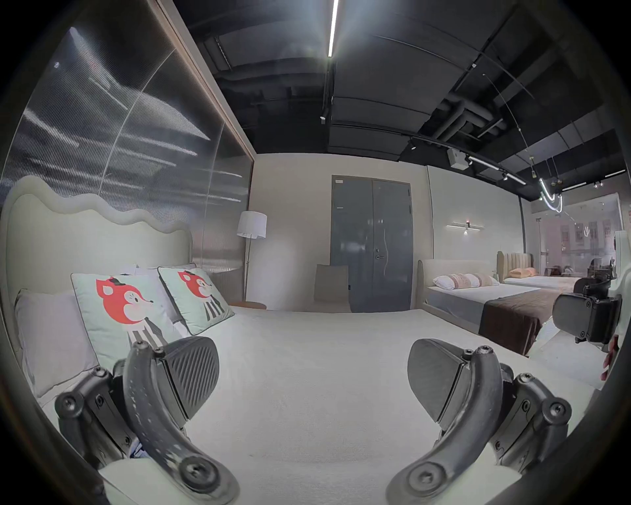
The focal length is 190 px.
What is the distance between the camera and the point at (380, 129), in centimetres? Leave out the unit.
221.1
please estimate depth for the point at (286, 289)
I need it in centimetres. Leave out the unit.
286.7
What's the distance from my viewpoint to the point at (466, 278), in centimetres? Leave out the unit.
241.1
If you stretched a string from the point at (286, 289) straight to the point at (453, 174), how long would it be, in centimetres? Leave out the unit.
405.8
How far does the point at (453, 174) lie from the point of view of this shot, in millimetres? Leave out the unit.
3046
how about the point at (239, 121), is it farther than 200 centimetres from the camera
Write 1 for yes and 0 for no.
1
